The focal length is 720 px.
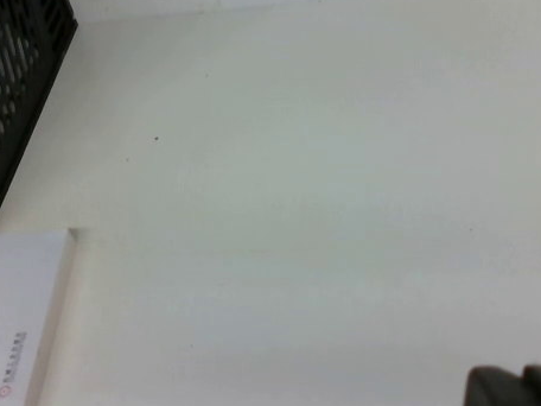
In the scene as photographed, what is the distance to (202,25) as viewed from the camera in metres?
0.622

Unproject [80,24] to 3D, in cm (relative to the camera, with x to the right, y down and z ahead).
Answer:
(-17.1, -16.1, 64.8)

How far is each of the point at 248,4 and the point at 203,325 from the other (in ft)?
1.073

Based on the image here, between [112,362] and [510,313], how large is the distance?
0.727ft

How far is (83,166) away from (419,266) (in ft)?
0.821

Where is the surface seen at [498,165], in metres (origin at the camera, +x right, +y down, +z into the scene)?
(0.145, -0.024, 0.471)

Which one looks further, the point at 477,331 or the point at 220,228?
the point at 220,228

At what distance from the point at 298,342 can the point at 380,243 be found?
0.083m

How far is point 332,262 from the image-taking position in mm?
434

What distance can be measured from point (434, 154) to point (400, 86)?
7.5 centimetres

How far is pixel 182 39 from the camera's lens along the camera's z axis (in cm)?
61.1

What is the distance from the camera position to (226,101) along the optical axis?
0.549 m

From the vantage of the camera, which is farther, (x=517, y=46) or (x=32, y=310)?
(x=517, y=46)

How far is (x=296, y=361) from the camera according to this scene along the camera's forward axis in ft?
1.284

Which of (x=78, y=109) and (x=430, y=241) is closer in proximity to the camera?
(x=430, y=241)

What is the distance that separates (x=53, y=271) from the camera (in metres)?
0.445

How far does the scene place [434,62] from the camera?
548 millimetres

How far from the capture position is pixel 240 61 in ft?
1.907

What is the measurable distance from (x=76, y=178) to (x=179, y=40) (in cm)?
16.7

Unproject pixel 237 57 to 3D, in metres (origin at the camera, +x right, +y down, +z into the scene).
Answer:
(-0.026, -0.117, 0.584)

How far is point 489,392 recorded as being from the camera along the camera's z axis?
0.347 ft

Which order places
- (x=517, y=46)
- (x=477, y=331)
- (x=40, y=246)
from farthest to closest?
(x=517, y=46)
(x=40, y=246)
(x=477, y=331)

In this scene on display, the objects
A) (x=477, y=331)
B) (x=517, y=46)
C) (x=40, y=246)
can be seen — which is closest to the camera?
(x=477, y=331)
